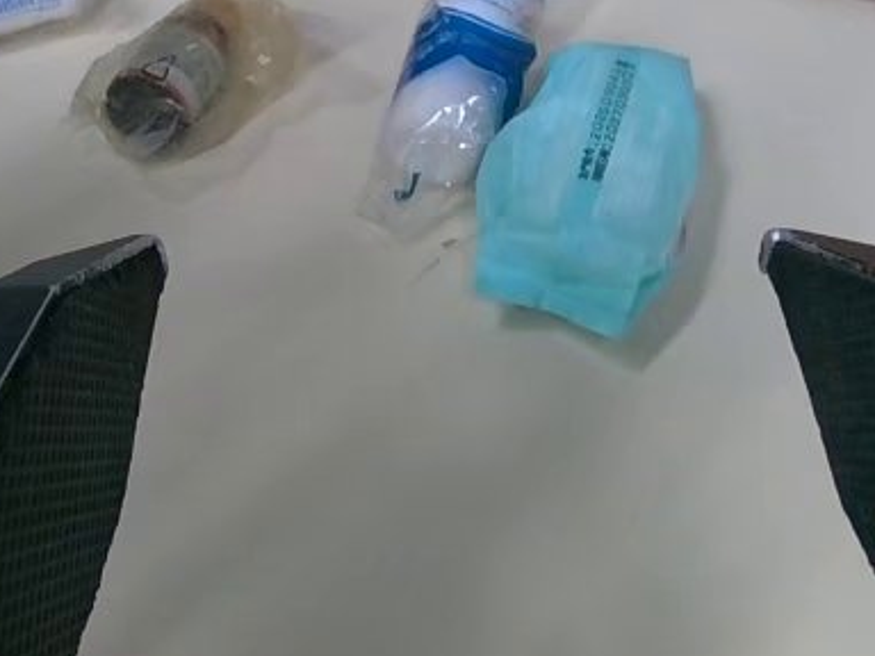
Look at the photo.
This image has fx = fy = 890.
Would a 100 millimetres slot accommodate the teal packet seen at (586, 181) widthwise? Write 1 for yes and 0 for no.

1

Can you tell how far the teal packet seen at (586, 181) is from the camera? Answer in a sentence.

Along the camera's viewing axis, the teal packet seen at (586, 181) is 0.204 metres out.

